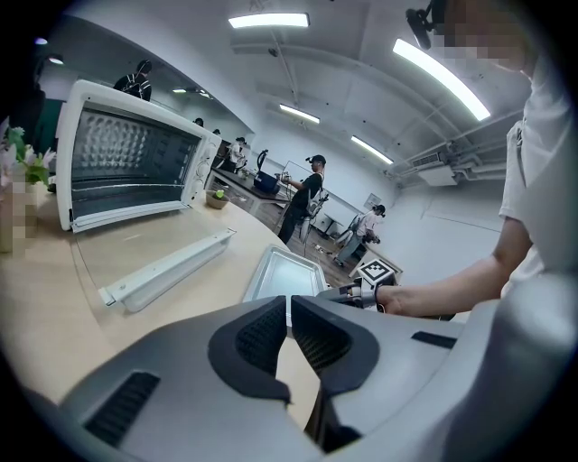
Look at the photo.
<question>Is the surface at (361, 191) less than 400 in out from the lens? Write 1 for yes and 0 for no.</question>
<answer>1</answer>
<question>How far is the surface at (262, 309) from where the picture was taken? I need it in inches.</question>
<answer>3 in</answer>
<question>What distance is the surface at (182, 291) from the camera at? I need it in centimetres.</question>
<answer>20 cm</answer>
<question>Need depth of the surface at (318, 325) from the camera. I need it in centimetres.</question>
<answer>7 cm</answer>
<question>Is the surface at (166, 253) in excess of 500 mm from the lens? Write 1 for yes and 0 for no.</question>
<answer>0</answer>
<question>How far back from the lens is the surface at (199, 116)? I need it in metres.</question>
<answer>2.96 m</answer>
